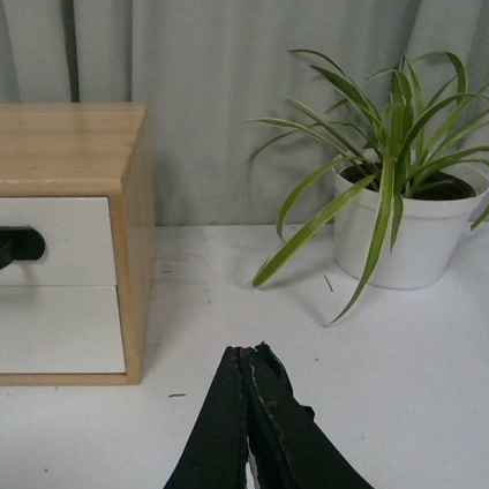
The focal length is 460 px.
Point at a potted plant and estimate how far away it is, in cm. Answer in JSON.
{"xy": [400, 167], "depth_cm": 53.4}
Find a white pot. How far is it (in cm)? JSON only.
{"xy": [431, 230], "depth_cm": 51.5}
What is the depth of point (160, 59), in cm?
57.3
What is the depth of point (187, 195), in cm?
68.8
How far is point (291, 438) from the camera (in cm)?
7.1
